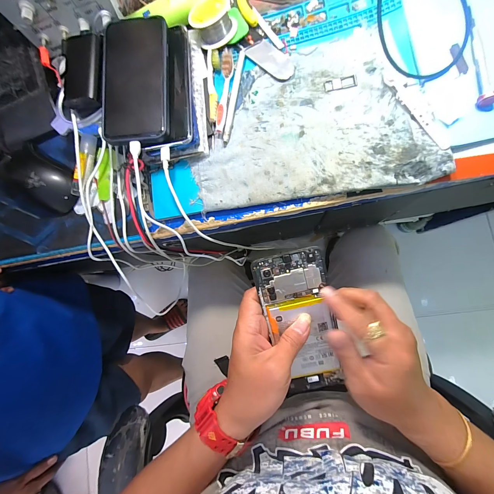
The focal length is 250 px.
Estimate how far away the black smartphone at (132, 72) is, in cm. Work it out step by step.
Edge pixels: (136, 18), (135, 140)
Actual span parallel to the image plane ≈ 15.2 cm
Span in the image = √((136 − 135)² + (140 − 18)²) = 122 px
Distance = focal length × actual span ÷ span in the image = 250 × 15.2 ÷ 122 = 31.1 cm
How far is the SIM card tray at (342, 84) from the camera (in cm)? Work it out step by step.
Edge pixels: (323, 87), (356, 80)
Actual span parallel to the image plane ≈ 4.2 cm
Span in the image = √((356 − 323)² + (87 − 80)²) = 34 px
Distance = focal length × actual span ÷ span in the image = 250 × 4.2 ÷ 34 = 30.9 cm
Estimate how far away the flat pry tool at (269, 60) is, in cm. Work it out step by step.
Edge pixels: (252, 45), (293, 75)
Actual span parallel to the image plane ≈ 6.5 cm
Span in the image = √((293 − 252)² + (75 − 45)²) = 51 px
Distance = focal length × actual span ÷ span in the image = 250 × 6.5 ÷ 51 = 31.9 cm
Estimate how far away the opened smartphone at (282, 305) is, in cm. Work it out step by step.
Edge pixels: (284, 253), (315, 390)
Actual span parallel to the image plane ≈ 15.3 cm
Span in the image = √((315 − 284)² + (390 − 253)²) = 140 px
Distance = focal length × actual span ÷ span in the image = 250 × 15.3 ÷ 140 = 27.3 cm
